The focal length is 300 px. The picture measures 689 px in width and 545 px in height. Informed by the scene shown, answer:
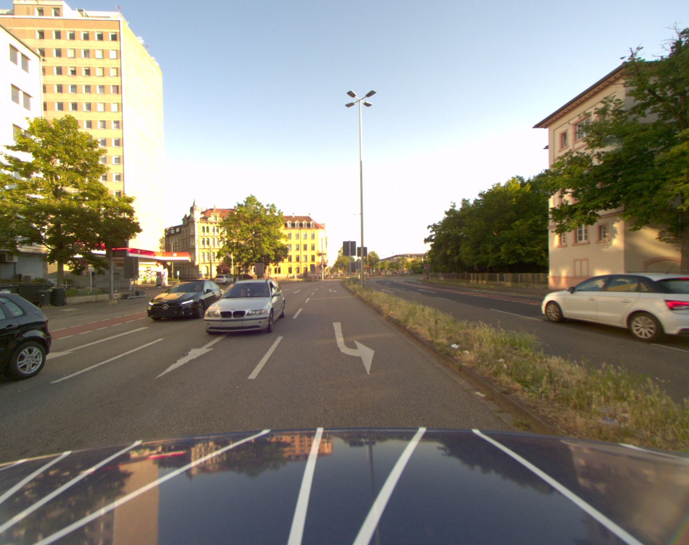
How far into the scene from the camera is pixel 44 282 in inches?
743

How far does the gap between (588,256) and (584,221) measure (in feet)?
14.3

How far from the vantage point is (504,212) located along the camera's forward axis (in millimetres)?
32634

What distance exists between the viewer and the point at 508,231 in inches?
1151

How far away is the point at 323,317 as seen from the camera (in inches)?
444

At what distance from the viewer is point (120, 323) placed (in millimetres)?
10814

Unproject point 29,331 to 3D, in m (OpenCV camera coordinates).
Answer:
(-5.11, 0.94, 4.45)

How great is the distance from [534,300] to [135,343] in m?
19.3

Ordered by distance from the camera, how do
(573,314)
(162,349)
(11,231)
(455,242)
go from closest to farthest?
(162,349), (573,314), (11,231), (455,242)

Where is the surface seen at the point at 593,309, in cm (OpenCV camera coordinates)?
(598, 91, 789)

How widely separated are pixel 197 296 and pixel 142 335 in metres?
2.84

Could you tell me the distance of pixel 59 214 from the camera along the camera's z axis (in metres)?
14.5

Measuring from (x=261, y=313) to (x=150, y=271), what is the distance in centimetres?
5560

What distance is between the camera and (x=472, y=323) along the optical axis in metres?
9.89

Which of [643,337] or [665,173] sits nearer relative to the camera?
[643,337]

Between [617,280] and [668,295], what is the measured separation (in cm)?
1568

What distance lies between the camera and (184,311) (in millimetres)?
10054

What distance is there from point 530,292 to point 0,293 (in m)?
31.2

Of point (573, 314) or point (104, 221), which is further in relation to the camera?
point (104, 221)

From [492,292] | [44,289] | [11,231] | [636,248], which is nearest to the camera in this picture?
[11,231]

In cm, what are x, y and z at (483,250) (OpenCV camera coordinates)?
(1410, -225, 3248)

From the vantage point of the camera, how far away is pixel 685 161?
1363cm

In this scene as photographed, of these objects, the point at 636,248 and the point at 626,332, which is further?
the point at 636,248
